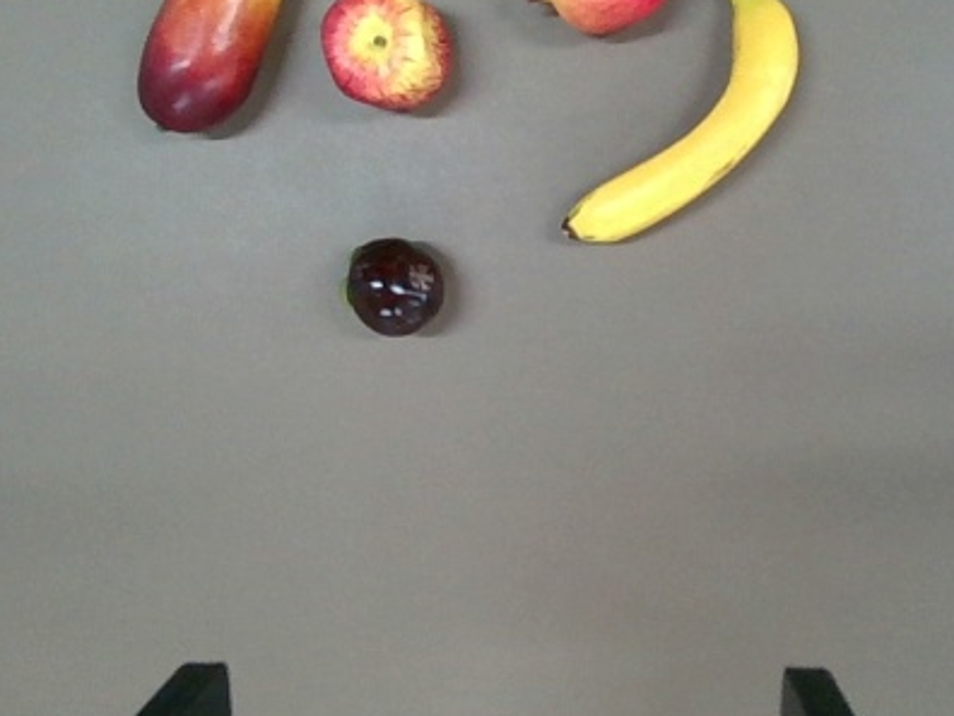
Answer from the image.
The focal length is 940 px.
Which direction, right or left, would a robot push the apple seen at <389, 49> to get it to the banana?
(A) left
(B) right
B
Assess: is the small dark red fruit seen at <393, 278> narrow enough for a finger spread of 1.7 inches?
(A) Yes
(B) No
B
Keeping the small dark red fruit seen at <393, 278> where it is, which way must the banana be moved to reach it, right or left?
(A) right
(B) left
B
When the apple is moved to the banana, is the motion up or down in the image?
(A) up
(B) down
B
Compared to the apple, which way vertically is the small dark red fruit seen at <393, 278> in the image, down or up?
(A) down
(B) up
A
